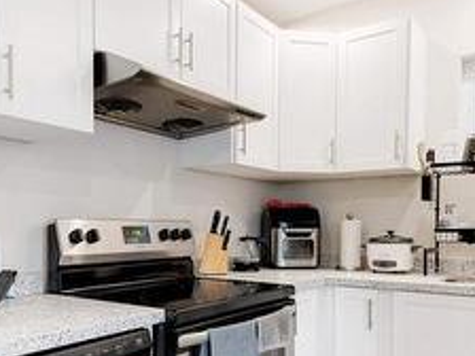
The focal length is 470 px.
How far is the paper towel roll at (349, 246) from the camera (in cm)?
269.7
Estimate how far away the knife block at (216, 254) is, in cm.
244.3
